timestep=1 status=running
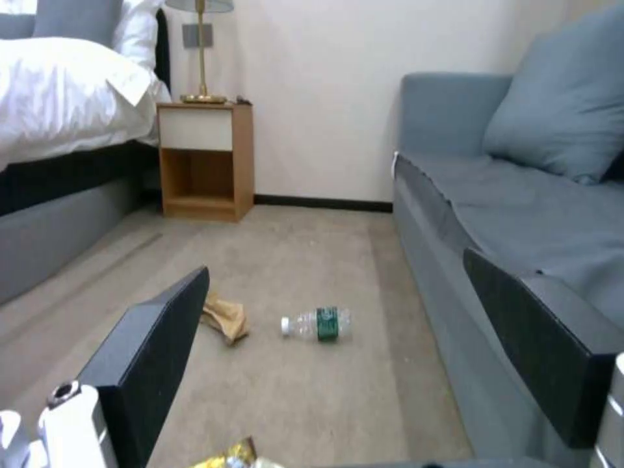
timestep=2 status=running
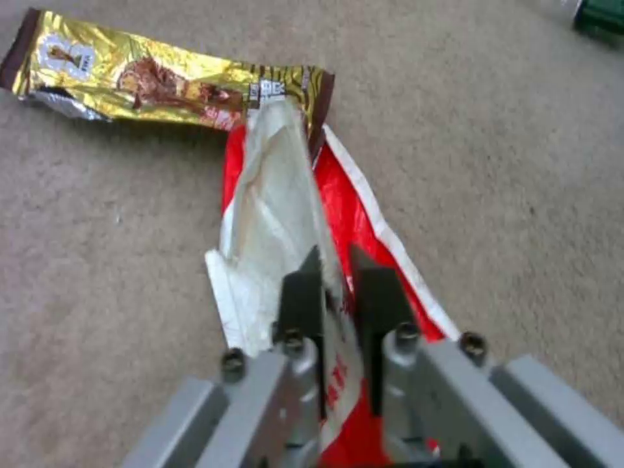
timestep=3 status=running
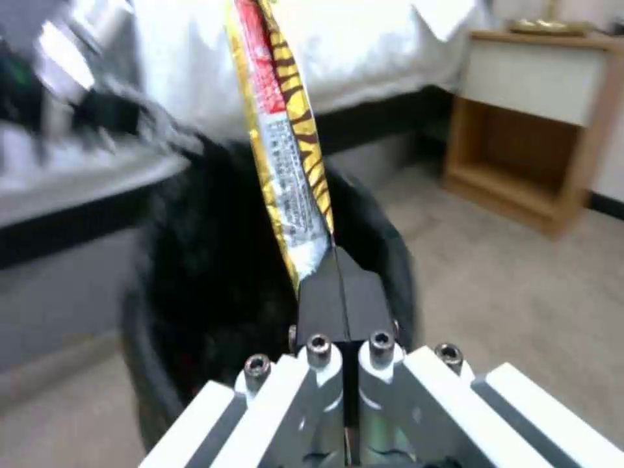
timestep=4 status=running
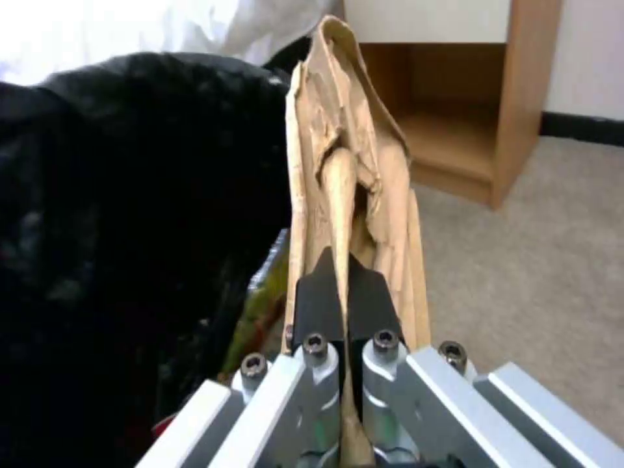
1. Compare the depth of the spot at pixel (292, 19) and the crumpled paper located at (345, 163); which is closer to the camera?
The crumpled paper located at (345, 163)
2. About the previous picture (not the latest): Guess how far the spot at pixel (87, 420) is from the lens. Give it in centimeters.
55.8 cm
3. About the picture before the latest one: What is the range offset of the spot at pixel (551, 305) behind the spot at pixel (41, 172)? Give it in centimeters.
30.7 cm
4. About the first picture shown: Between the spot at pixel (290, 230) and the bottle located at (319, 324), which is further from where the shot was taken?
The spot at pixel (290, 230)
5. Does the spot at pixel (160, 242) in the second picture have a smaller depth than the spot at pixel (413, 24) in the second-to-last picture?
Yes
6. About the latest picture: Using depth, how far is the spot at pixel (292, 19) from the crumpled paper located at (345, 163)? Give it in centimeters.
64.3 cm
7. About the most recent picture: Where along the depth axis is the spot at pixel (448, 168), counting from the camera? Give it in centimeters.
76.3 cm
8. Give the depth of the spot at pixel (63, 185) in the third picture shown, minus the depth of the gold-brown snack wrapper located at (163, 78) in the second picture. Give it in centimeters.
30.3 cm
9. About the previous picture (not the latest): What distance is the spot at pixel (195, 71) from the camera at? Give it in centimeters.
57.4 cm
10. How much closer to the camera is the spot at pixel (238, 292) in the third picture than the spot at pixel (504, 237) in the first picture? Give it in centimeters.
12.7 cm
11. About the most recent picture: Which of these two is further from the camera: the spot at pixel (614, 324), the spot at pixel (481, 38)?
The spot at pixel (481, 38)
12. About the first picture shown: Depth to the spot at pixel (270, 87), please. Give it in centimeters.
179.9 cm
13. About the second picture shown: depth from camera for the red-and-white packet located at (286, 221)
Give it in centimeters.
14.1 cm
